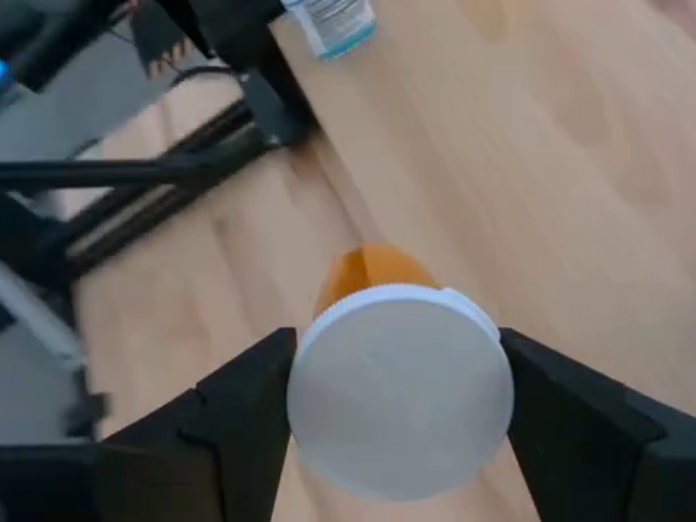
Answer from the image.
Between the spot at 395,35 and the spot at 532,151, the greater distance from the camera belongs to the spot at 395,35.
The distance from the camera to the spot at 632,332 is 21.1 cm.
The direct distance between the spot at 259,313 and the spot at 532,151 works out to 30.0 cm.
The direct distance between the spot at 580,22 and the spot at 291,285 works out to 31.4 cm.
